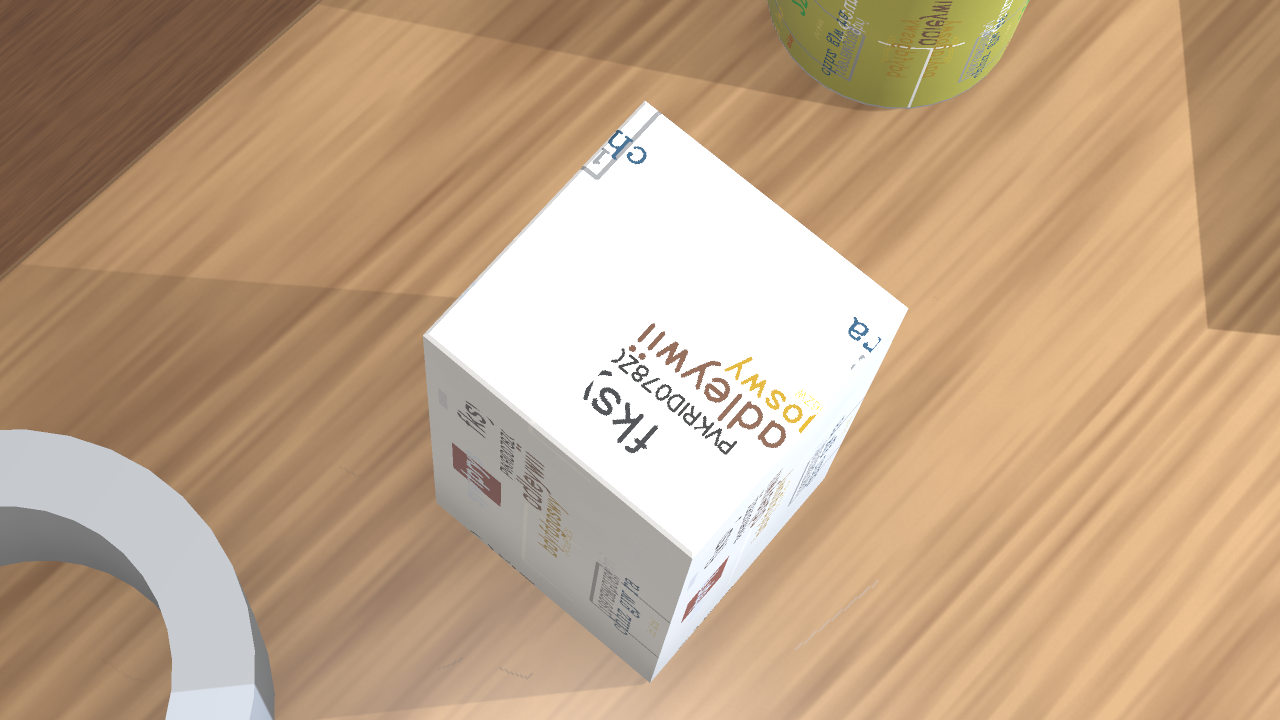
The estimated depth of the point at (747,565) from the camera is 541 mm.
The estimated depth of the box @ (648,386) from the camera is 435 mm.
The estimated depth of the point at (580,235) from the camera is 444 mm.
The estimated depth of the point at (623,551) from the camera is 457 mm.
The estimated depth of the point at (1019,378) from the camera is 569 mm.
